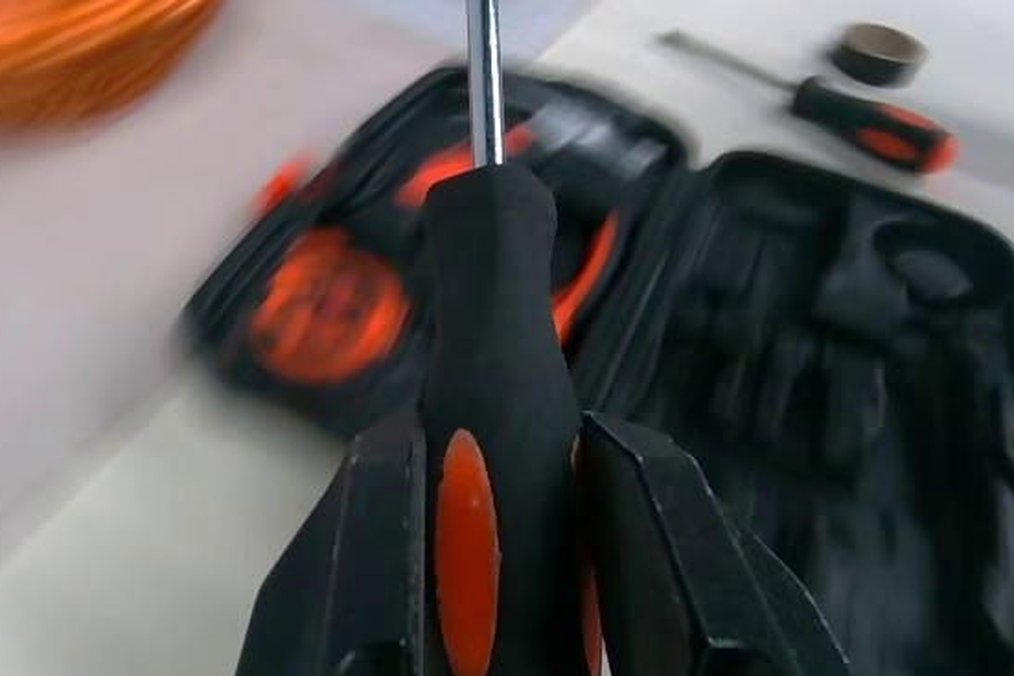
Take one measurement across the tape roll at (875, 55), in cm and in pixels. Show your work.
True size ≈ 4.9 cm
Edges: (840, 38), (913, 74)
Apparent size = √((913 - 840)² + (74 - 38)²) = 81 px
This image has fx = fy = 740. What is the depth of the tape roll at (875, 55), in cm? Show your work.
Depth = focal length × true size / apparent size = 740 × 4.9 / 81 = 44.8 cm
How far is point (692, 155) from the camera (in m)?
0.337
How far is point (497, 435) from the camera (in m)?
0.089
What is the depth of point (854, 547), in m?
0.233
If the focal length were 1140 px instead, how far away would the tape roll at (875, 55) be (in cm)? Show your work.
Depth = focal length × true size / apparent size = 1140 × 4.9 / 81 = 69.0 cm
